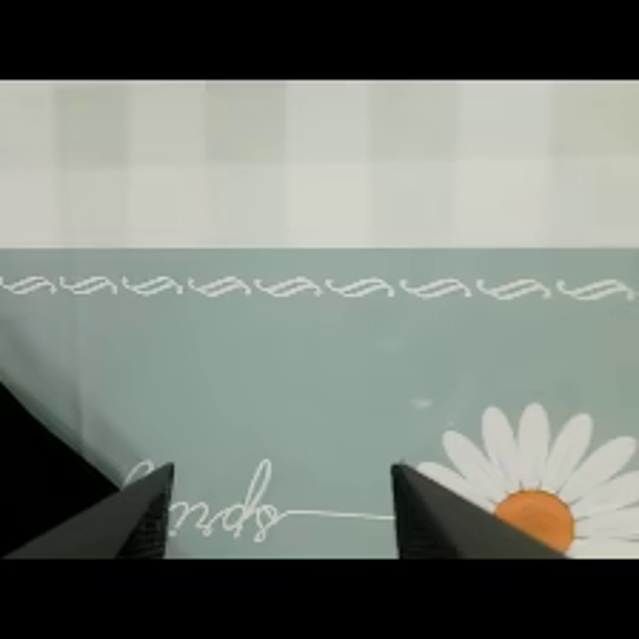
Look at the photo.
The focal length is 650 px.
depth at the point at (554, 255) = 300 mm
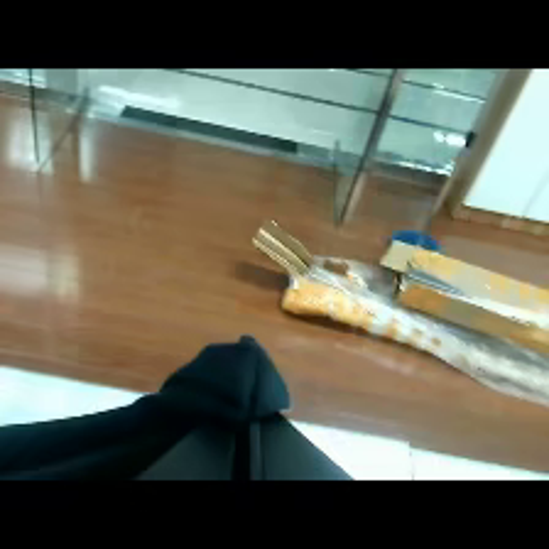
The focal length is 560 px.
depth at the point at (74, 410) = 769 mm
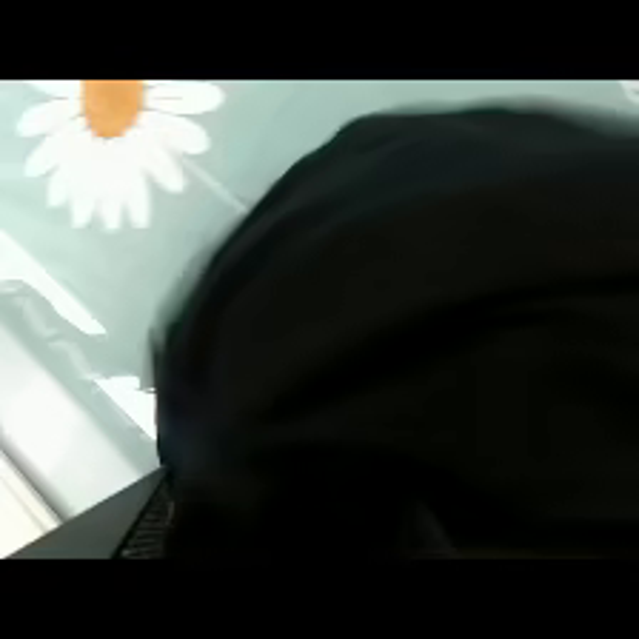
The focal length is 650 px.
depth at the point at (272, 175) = 271 mm
